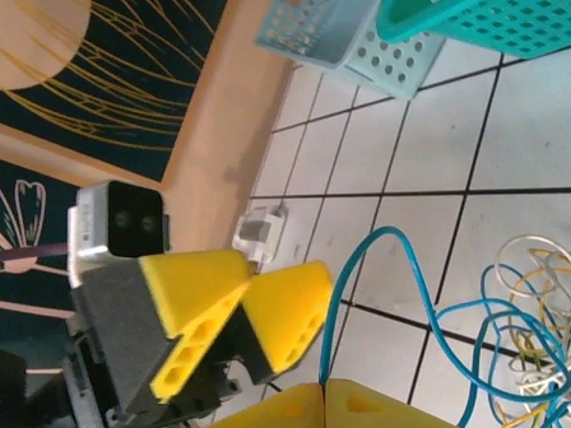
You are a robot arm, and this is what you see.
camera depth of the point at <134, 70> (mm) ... 724
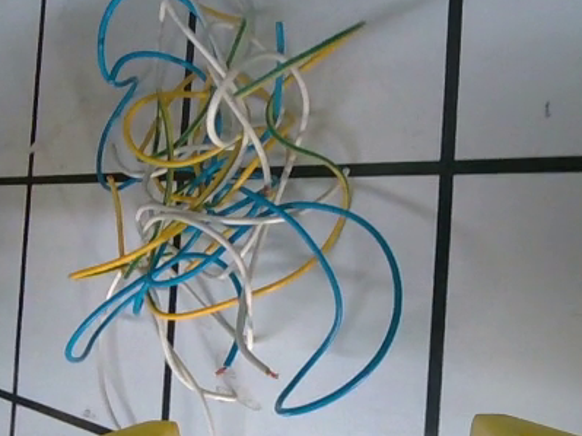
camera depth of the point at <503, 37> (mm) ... 145
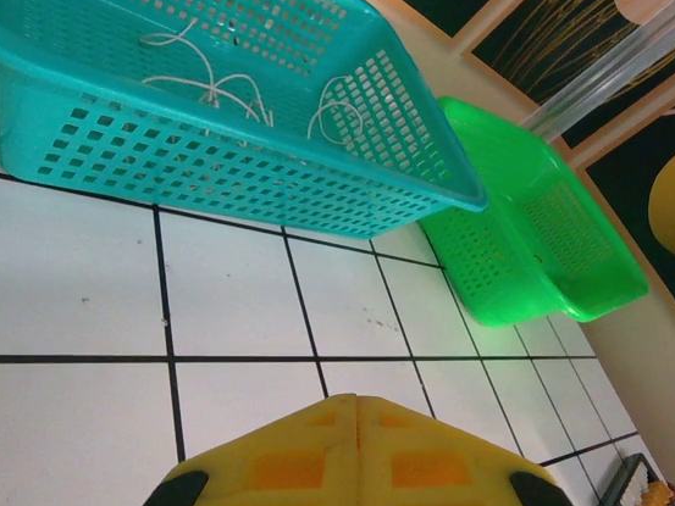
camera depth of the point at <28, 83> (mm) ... 187
